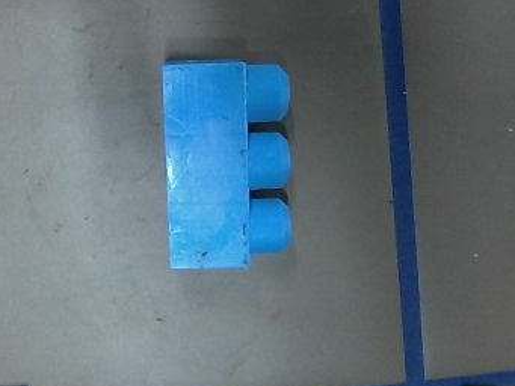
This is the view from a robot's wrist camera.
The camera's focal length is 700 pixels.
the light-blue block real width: 0.056 m
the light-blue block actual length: 0.094 m
